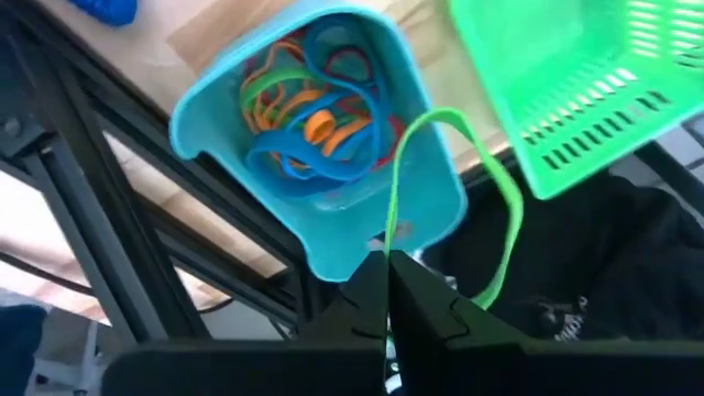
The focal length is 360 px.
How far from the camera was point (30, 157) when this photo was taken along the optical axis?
13.0 centimetres

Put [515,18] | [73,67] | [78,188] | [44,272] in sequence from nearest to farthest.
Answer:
[78,188]
[73,67]
[515,18]
[44,272]

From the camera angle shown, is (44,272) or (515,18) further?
(44,272)

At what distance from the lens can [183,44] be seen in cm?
17.7

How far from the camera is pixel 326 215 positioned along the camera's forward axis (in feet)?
0.848

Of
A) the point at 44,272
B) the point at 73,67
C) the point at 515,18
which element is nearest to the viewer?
the point at 73,67

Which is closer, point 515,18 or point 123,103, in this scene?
point 123,103

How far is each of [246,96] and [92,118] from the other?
0.070 meters

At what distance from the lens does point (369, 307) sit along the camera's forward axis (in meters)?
0.069

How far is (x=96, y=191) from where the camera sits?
0.130 metres

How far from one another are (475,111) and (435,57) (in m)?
0.053

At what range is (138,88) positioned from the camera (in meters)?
0.186

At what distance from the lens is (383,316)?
2.64 inches

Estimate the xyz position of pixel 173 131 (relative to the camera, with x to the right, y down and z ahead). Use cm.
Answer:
(-7.3, -2.8, 14.2)

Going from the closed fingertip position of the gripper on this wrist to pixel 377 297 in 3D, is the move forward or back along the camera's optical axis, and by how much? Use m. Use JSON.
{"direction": "back", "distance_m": 0.036}

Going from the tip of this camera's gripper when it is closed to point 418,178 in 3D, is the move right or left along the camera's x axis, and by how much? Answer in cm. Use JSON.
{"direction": "right", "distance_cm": 3.2}

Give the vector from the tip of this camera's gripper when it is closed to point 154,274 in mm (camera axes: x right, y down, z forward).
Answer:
(-87, 9, 25)

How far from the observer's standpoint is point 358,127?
0.676ft

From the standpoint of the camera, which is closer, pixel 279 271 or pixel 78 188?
pixel 78 188

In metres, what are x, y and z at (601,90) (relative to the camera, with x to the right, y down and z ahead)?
(0.159, -0.071, 0.227)

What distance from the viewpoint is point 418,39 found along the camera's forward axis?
0.201m

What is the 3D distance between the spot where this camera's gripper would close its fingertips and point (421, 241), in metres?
0.127

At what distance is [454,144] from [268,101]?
13.7cm

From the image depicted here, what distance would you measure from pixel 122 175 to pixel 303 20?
9.6 centimetres

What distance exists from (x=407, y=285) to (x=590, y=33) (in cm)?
23.1

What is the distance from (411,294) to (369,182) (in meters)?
0.183

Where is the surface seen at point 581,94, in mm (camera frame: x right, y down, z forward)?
(149, -71, 232)
